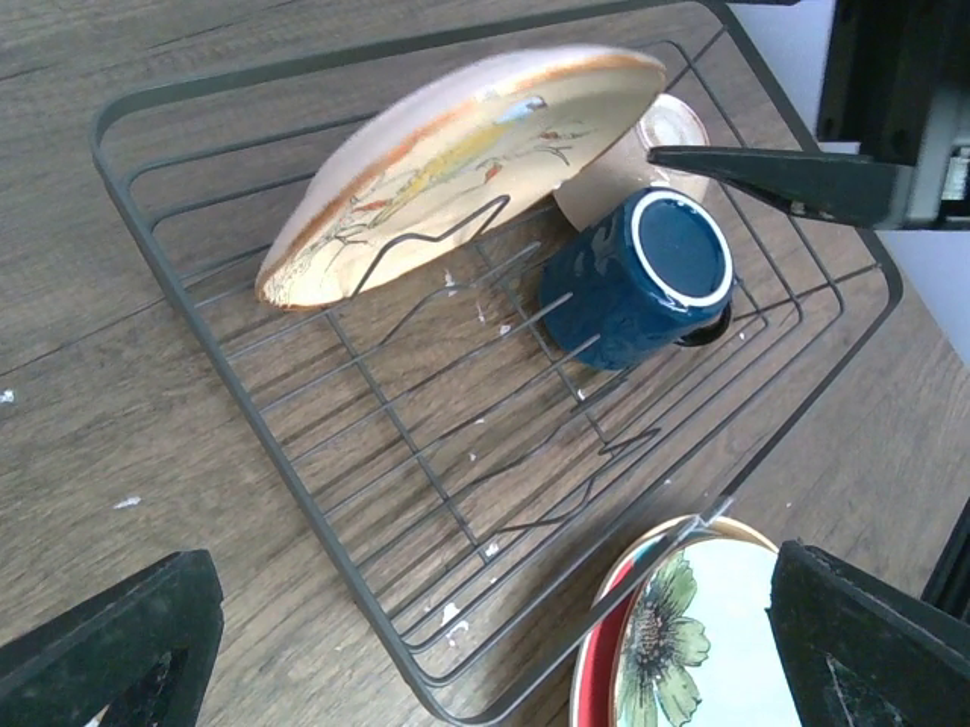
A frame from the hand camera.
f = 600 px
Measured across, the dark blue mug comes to 110 millimeters.
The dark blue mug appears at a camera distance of 306 millimeters.
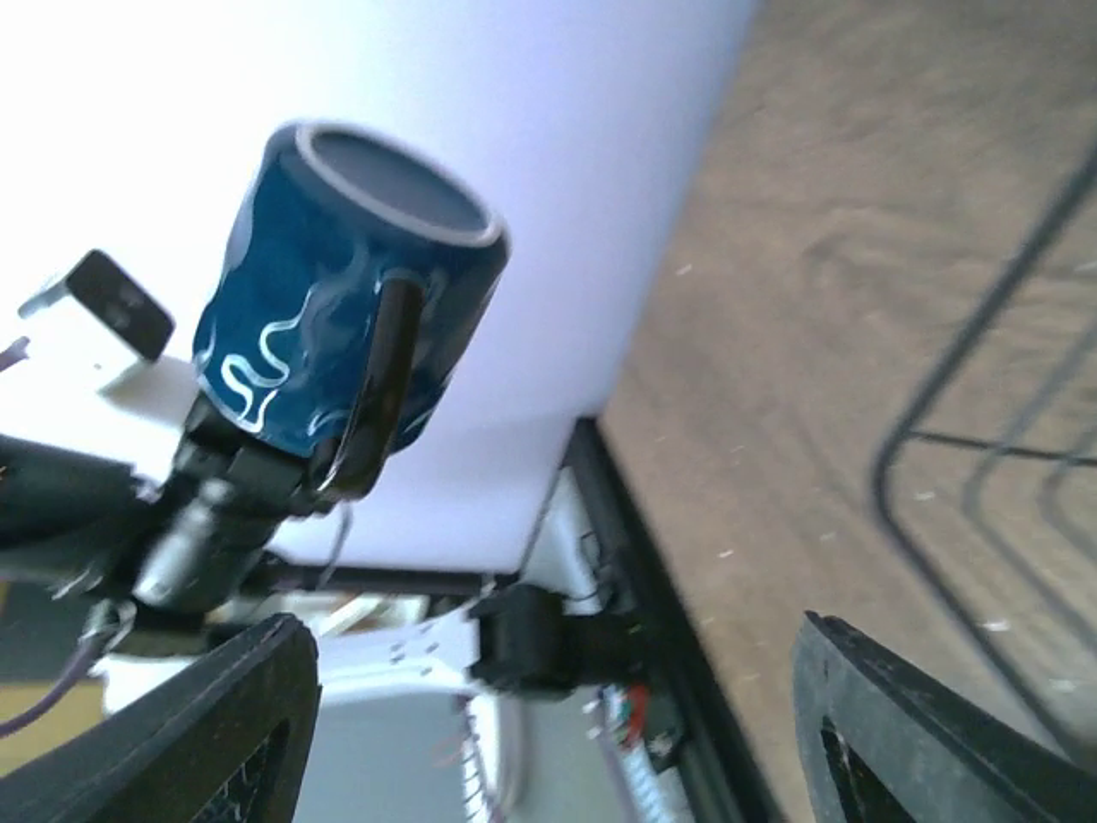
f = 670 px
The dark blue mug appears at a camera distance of 189 millimeters.
